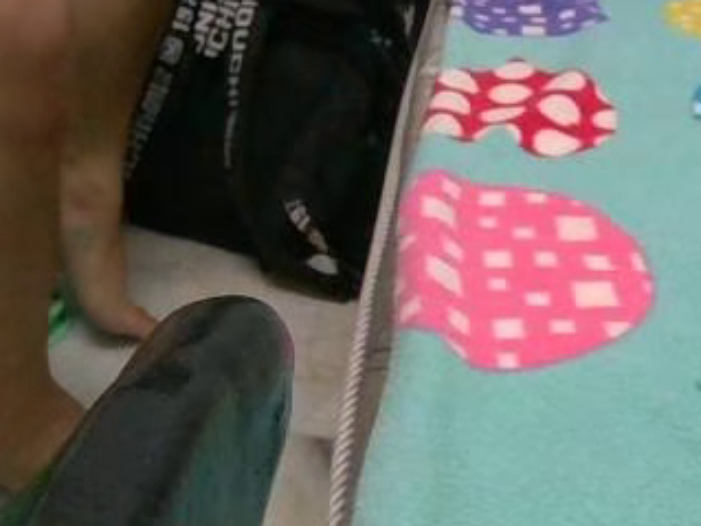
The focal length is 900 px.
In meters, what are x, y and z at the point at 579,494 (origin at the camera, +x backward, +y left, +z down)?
(-0.276, -0.072, 0.073)

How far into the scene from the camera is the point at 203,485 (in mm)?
72

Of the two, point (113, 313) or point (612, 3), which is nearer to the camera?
point (612, 3)

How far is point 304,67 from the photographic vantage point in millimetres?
1050

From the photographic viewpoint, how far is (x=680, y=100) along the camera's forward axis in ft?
1.704

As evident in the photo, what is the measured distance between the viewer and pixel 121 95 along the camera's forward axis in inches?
34.26

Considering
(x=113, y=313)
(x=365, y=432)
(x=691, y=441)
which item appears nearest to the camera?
(x=691, y=441)

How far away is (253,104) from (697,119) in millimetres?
646

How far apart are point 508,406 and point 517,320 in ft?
0.168

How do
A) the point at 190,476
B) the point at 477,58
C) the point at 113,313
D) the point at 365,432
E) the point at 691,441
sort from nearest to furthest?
1. the point at 190,476
2. the point at 691,441
3. the point at 365,432
4. the point at 477,58
5. the point at 113,313

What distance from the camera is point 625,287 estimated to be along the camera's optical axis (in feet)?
1.200

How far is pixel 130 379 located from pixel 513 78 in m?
0.496

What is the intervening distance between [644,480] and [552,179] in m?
0.204

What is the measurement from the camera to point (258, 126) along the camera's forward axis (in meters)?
1.065

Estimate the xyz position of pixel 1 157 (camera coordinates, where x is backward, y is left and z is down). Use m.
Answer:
(-0.583, 0.209, -0.063)

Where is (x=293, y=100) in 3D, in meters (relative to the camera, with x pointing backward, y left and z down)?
(-1.053, 0.062, -0.185)

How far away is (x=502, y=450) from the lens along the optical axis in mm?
293

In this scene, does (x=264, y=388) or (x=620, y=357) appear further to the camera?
(x=620, y=357)

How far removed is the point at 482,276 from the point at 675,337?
8.6 centimetres

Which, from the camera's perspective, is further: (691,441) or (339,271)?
(339,271)

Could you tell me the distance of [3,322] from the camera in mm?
683

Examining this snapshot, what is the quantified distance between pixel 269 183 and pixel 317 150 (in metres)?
0.070

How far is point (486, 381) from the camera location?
32.3cm
